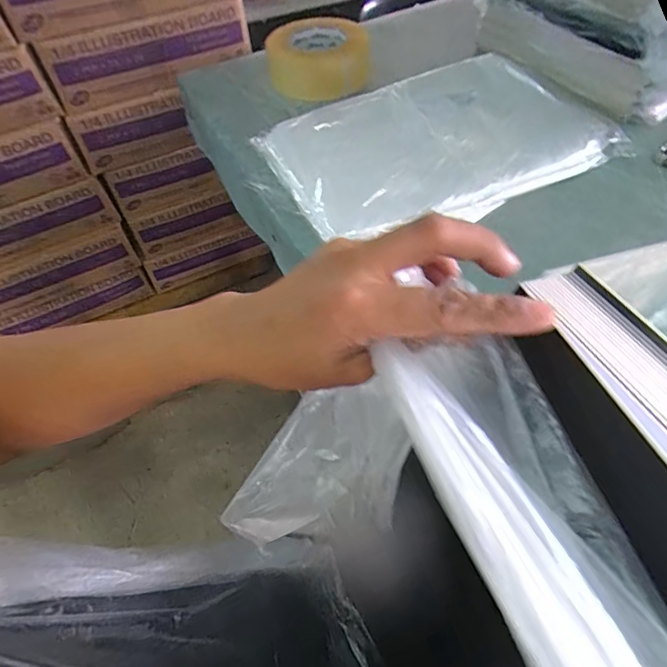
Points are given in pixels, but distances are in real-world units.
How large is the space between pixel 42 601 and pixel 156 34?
1.37 m

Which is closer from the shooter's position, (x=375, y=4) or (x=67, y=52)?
(x=67, y=52)

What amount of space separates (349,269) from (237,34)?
4.205ft

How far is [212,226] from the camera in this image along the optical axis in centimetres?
135.8

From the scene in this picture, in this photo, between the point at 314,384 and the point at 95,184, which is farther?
the point at 95,184

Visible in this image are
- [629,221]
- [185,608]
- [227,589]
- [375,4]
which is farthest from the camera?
[375,4]

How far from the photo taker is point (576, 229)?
48.6 centimetres

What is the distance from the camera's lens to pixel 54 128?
3.618ft

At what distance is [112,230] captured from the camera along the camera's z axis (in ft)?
4.21

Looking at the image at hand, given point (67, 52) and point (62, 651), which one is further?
point (67, 52)

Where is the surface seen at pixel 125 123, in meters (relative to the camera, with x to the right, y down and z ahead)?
(-0.513, -0.516, 1.169)

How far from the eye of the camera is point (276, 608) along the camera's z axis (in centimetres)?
34.3

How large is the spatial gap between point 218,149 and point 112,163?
70.1 cm

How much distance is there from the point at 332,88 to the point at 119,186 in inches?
27.89

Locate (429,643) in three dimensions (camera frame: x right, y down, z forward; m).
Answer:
(0.085, 0.274, 0.414)

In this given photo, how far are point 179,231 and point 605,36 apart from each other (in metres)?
1.09

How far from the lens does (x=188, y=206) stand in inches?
49.92

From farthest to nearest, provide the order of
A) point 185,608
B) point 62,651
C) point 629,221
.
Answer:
point 629,221 → point 185,608 → point 62,651

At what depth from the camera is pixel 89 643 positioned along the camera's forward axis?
0.21 m

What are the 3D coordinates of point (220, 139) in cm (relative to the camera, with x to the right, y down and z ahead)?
(-14.4, -24.7, 60.4)

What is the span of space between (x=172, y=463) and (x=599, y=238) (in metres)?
1.13

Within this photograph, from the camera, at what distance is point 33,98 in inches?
40.98

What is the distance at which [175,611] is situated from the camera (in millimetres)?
262
